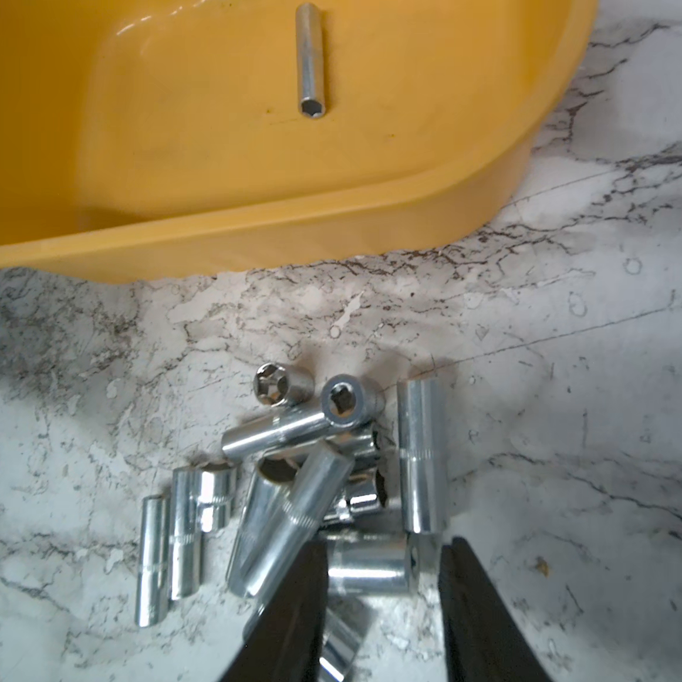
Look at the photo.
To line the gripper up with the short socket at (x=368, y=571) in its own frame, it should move 0.6 cm left and 3.8 cm down.
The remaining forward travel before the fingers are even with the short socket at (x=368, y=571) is 2.6 cm.
